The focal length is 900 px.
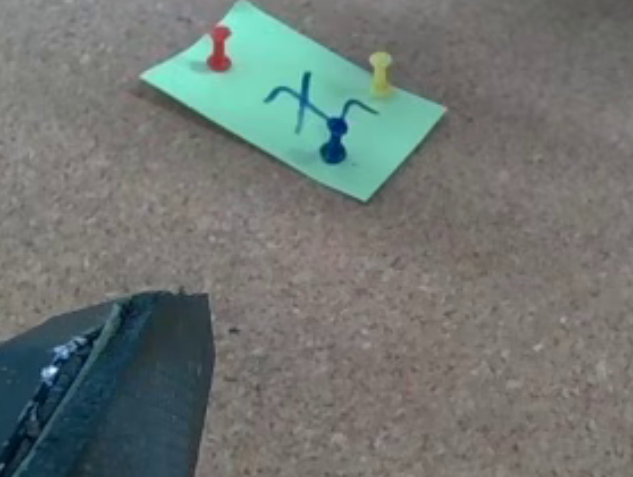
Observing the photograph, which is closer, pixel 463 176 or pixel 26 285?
pixel 26 285

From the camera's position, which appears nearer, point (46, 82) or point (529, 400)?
point (529, 400)

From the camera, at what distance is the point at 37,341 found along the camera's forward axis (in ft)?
0.260

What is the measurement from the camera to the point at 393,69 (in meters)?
0.288

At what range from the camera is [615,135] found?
27.7 centimetres

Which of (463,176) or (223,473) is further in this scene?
(463,176)

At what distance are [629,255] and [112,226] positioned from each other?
13.9cm

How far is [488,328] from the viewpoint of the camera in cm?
21.9

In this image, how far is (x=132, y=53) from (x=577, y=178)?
140 mm

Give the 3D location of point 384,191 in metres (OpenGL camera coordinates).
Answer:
(0.019, 0.013, -0.248)

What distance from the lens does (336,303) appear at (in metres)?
0.220

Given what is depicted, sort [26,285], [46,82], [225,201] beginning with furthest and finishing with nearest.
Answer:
[46,82] > [225,201] > [26,285]

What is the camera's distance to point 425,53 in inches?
11.63

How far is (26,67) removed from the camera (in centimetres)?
26.8

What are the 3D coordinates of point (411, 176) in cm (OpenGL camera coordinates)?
(2.8, 1.8, -25.4)

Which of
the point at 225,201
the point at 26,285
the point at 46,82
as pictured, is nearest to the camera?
the point at 26,285

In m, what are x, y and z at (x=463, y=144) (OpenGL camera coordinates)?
(0.045, 0.028, -0.266)

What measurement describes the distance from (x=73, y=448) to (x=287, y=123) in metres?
0.201

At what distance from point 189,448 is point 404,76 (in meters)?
0.207

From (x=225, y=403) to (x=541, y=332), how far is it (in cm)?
8.0

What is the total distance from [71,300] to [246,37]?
115 mm

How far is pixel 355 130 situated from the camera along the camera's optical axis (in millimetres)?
264

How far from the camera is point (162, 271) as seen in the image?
0.725 feet
